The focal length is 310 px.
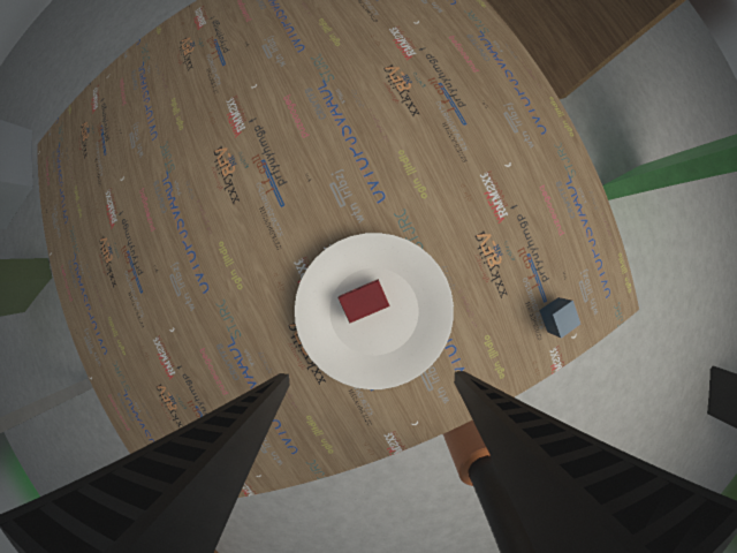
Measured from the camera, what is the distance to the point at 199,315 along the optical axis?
1.469 ft

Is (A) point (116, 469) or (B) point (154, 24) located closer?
(A) point (116, 469)

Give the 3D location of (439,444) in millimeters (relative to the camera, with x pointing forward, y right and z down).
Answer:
(1226, 318, 752)

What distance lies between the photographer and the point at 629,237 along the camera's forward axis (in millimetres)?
1161

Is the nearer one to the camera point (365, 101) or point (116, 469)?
point (116, 469)

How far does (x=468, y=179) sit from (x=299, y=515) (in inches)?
67.26

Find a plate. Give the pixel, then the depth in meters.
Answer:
(382, 334), 0.441 meters

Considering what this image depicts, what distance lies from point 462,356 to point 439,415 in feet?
0.34

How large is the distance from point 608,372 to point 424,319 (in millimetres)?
1447

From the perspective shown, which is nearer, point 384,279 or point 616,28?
point 384,279

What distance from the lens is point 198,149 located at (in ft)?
1.42

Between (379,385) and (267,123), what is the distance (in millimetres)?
435

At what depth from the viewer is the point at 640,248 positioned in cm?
116.2

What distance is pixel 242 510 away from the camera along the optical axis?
1269mm

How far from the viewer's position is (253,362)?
451 millimetres

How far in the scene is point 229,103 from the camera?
1.405 feet

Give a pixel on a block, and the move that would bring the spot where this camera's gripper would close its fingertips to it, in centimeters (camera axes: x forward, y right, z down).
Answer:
[364,301], offset (29.2, -0.7, -0.9)

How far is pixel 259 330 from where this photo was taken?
447 mm

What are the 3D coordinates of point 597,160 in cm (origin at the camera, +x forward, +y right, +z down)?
(114.4, 111.1, -56.2)
